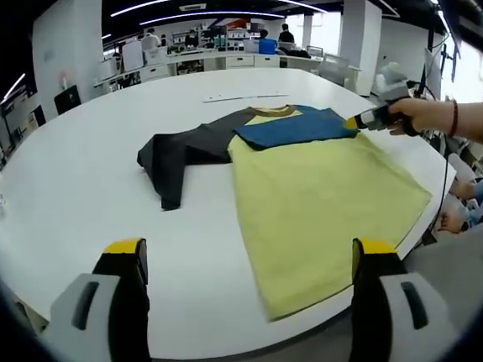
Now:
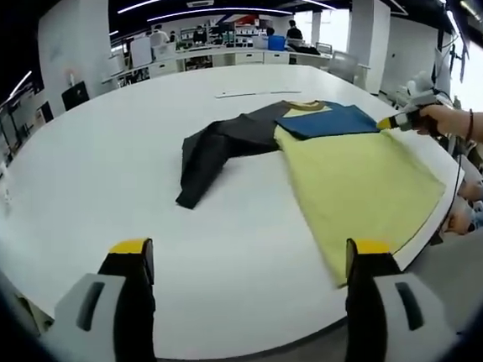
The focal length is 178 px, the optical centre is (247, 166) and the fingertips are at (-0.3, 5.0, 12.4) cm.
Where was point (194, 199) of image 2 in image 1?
[173, 204]
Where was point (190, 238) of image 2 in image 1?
[169, 242]
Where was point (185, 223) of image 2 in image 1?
[165, 227]
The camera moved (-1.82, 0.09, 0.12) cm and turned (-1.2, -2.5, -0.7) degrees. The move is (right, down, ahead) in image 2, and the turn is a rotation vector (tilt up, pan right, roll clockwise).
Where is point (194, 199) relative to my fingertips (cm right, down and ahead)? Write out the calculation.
Match in image 1: (173, 204)
Lens distortion: too large to triangulate
Depth ≈ 22.2 cm
Right of the camera ≈ -7.0 cm
Down from the camera ≈ 4.3 cm
From the fingertips = (right, down, depth) - fingertips = (-7.0, 4.3, 22.2) - (-0.3, 5.0, 12.4) = (-6.7, -0.7, 9.8) cm
Is that point where the fingertips would close? no
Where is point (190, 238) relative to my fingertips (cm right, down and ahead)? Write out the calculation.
Match in image 1: (169, 242)
Lens distortion: too large to triangulate
Depth ≈ 18.3 cm
Right of the camera ≈ -6.5 cm
Down from the camera ≈ 8.2 cm
From the fingertips = (right, down, depth) - fingertips = (-6.5, 8.2, 18.3) - (-0.3, 5.0, 12.4) = (-6.2, 3.2, 5.9) cm
Is that point where the fingertips would close? no
